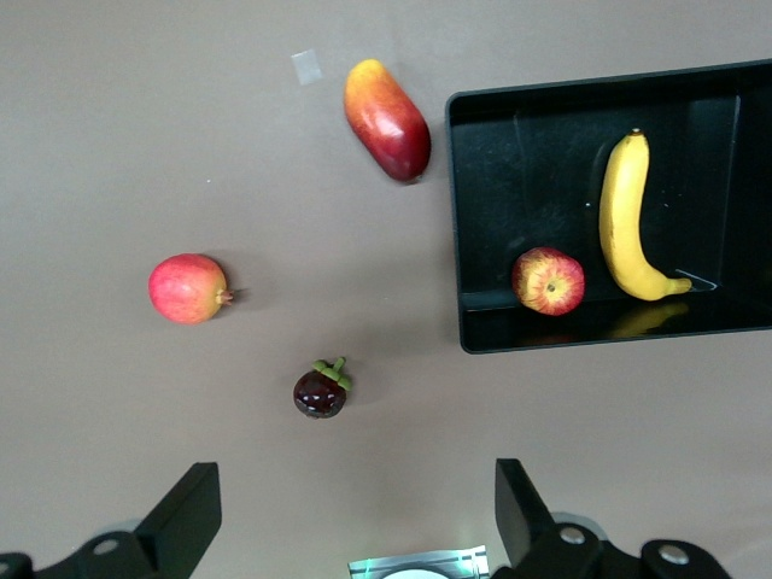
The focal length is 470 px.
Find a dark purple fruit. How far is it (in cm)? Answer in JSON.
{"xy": [321, 391], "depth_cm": 53.2}
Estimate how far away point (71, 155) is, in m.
0.512
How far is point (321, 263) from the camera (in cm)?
53.9
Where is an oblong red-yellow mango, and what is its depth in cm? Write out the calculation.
Location: (387, 120)
Opposite edges: (348, 72), (424, 169)
Apparent size = √((424 − 348)² + (169 − 72)²) = 123 px
Physical size ≈ 11.7 cm
Distance from the camera = focal length × physical size ÷ apparent size = 470 × 11.7 ÷ 123 = 44.7 cm
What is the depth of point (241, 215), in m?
0.526
